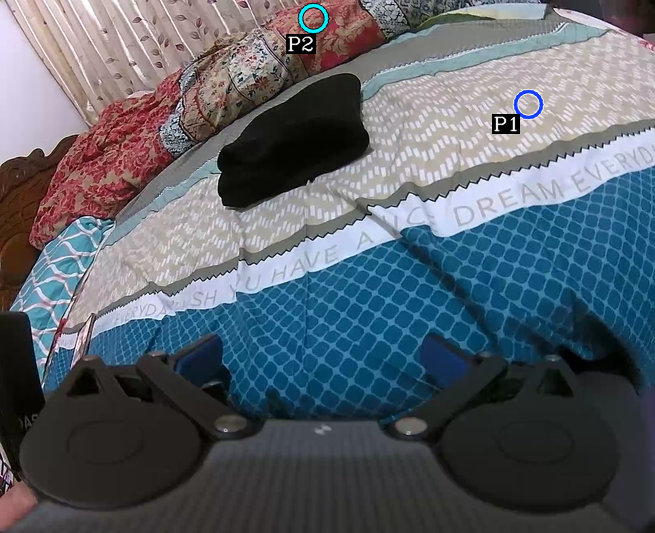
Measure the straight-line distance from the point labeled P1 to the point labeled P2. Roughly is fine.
59 cm
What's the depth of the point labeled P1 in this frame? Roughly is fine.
24 cm
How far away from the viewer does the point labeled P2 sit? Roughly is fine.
57 cm
